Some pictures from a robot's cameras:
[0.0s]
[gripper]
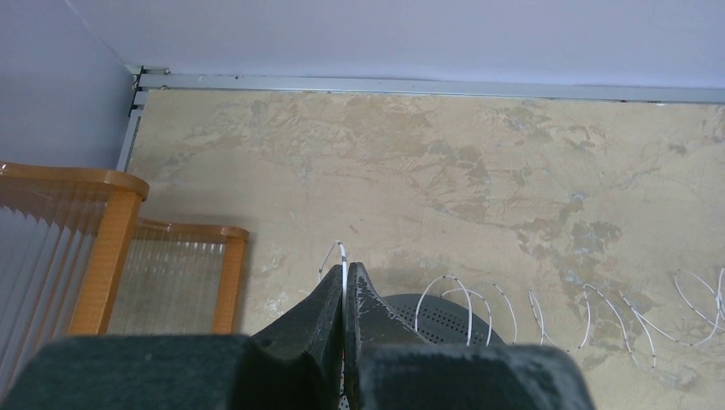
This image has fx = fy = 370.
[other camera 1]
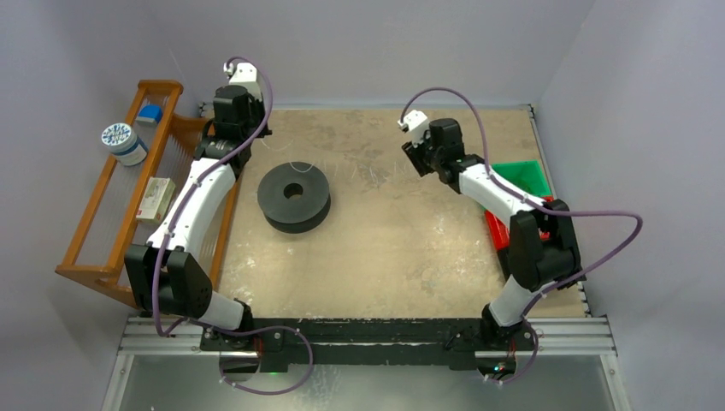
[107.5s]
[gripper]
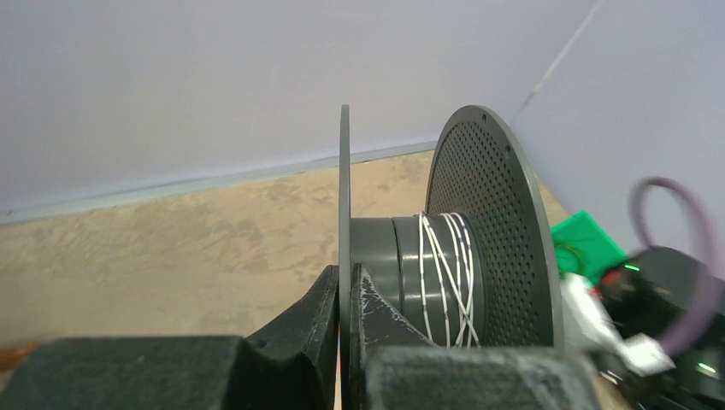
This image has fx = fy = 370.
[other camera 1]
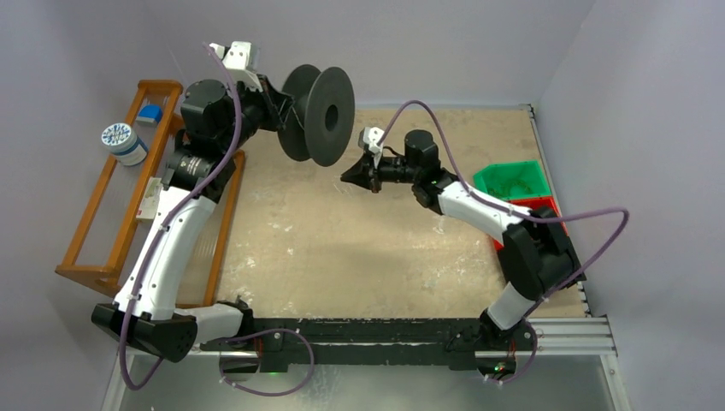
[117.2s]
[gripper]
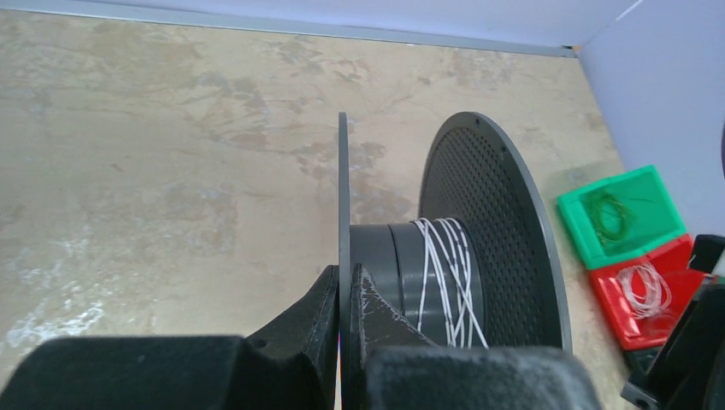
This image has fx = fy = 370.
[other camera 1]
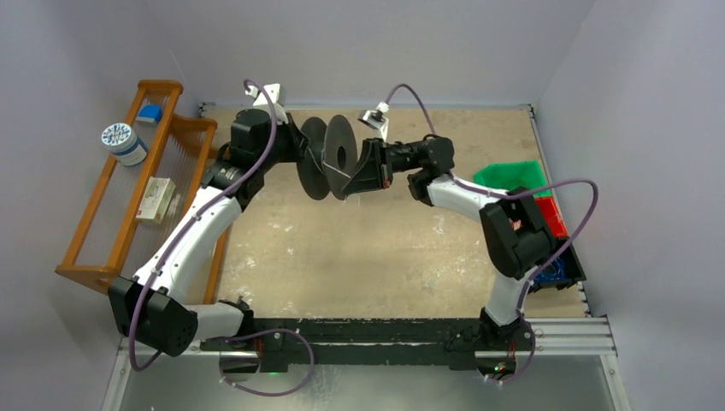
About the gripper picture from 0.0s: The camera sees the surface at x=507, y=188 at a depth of 450 mm.
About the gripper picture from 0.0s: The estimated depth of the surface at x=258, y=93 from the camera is 492 mm.
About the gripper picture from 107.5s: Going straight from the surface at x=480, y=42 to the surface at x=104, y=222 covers 706 mm.
